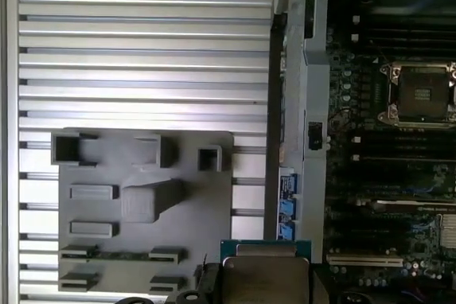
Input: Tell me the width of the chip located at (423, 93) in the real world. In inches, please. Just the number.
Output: 2.4
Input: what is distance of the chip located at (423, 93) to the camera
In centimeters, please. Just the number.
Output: 36.6
